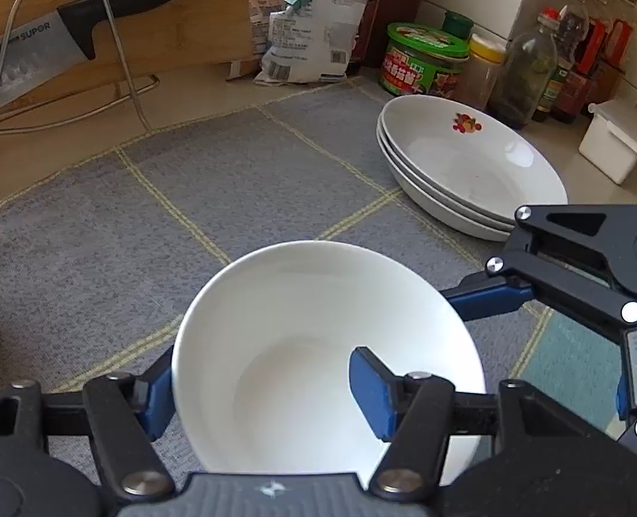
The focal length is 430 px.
(1) Need depth of the point at (72, 156) from the camera. Measure in cm.
Solution: Its depth is about 29.1 cm.
(2) please estimate depth for the point at (232, 216)
Measure in cm.
Solution: 28.7 cm.
(3) Tell me how far into the scene the point at (206, 423) sits, measured from the camera. Measure in cm.
Solution: It's roughly 12.4 cm from the lens.
